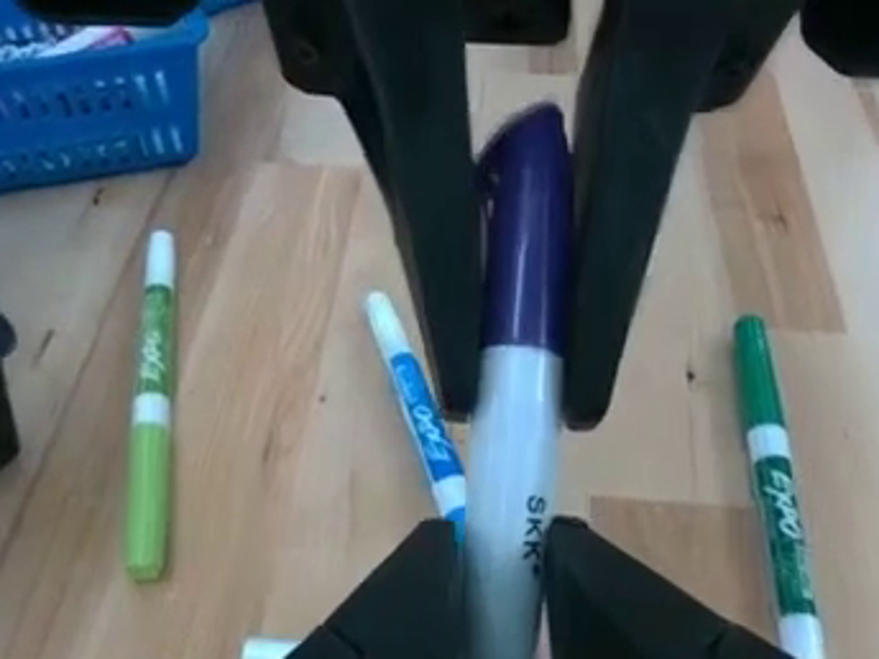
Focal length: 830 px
Vertically, in the gripper's view, how far is the purple-capped marker at pixel (504, 432) from the jaws' center line, in cm?
Up 1.8 cm
